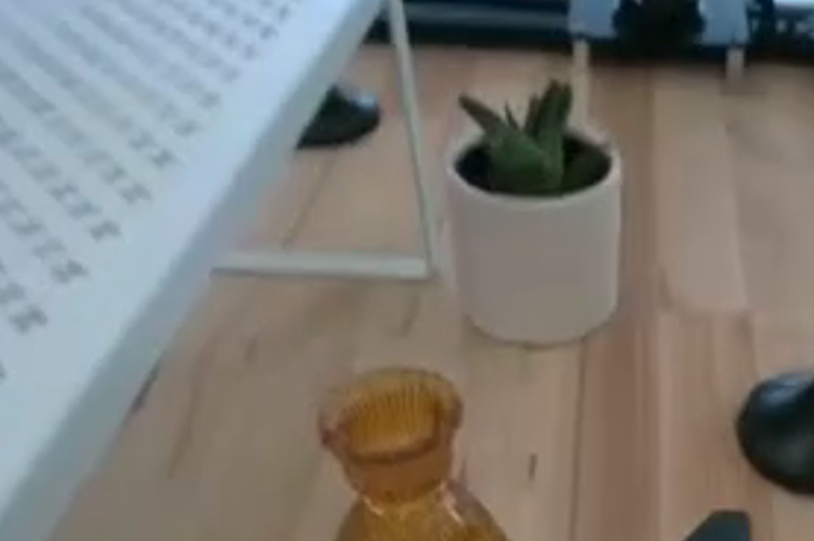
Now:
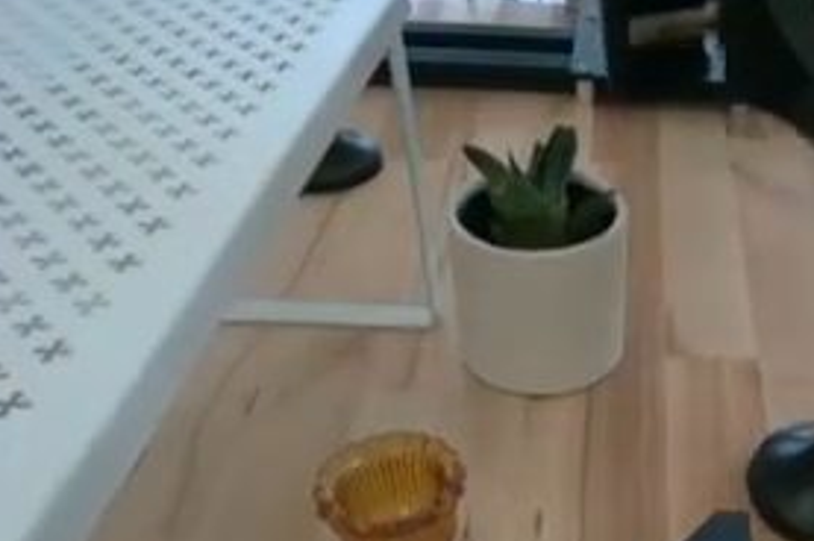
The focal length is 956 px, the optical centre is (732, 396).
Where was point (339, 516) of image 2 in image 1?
[342, 443]
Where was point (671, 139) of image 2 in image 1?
[666, 100]
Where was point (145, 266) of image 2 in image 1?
[155, 198]
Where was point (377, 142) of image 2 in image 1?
[375, 100]
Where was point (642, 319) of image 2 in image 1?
[636, 273]
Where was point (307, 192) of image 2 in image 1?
[305, 144]
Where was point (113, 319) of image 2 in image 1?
[126, 244]
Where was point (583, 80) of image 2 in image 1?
[579, 40]
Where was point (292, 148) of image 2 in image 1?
[294, 92]
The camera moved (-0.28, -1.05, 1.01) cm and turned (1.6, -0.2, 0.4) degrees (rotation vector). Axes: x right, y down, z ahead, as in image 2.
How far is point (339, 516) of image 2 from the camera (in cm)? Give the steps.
Same point in image 1: (342, 443)
Lens distortion: small
Corrected for the turn = (342, 443) rotated by (-1.6, 0.2, -0.4) degrees = (346, 472)
Disparity in y = 472 - 516 = -44 px
Pixels from centre = 472 - 396 = 76 px
Depth = (focal length * move down - pixels from centre * move ahead) / disparity = (956 * (-1.05) - 76 * 1.01) / (-44) = (-1003.8 - 76.76) / (-44) = -1080.56 / (-44) = 24.6 cm
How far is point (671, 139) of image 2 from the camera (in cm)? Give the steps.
Same point in image 1: (666, 100)
Lens distortion: small
Corrected for the turn = (666, 100) rotated by (-1.6, 0.2, -0.4) degrees = (668, 130)
Disparity in y = 130 - 139 = -9 px, too small to triangulate
Depth ≈ 65.2 cm
